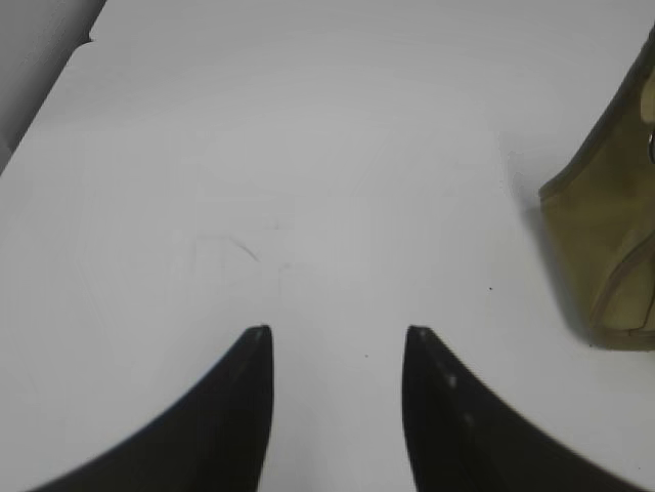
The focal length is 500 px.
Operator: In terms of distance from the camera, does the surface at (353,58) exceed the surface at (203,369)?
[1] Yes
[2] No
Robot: [1]
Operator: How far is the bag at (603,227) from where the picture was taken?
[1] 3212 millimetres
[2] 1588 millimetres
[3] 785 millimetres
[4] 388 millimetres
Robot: [4]
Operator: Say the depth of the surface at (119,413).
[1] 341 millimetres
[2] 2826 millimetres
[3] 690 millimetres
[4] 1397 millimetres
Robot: [1]
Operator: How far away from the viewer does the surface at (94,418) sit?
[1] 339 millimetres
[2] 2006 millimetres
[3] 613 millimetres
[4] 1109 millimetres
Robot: [1]
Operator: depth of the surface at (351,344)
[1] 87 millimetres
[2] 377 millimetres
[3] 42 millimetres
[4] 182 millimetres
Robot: [2]
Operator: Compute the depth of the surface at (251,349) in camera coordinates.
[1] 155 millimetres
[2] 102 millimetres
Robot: [2]
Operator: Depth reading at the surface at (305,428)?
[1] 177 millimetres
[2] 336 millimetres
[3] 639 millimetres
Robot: [2]
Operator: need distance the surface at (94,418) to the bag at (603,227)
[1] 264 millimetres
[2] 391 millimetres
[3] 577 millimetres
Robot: [2]
